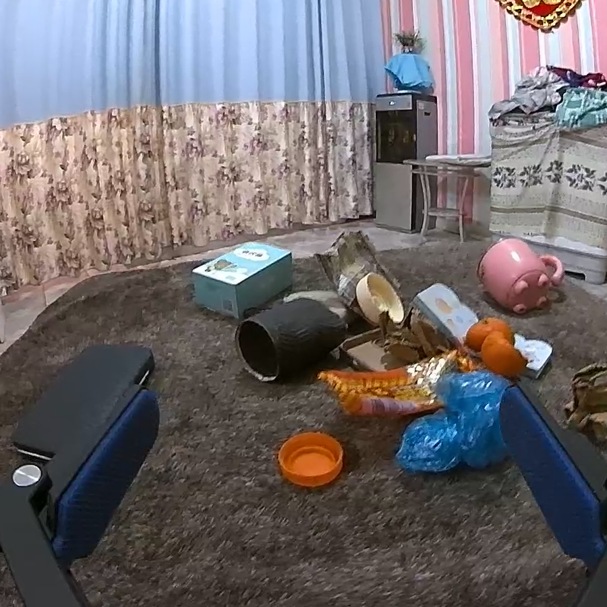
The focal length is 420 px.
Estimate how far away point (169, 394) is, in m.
0.328
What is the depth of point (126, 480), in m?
0.082
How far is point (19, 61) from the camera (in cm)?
157.5
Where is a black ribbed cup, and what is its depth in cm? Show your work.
Pixel: (286, 339)
Opposite edges: (276, 302), (311, 367)
Span in the image = sqrt((311 - 276)^2 + (367 - 302)^2) = 74 px
True span ≈ 6.3 cm
Distance from the camera = focal length * true span / span in the image = 420 * 6.3 / 74 = 35.8 cm
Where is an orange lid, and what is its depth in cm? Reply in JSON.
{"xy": [310, 458], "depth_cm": 25.6}
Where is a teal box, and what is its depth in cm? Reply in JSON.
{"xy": [243, 278], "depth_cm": 45.7}
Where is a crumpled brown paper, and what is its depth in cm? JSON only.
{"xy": [590, 400], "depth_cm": 25.1}
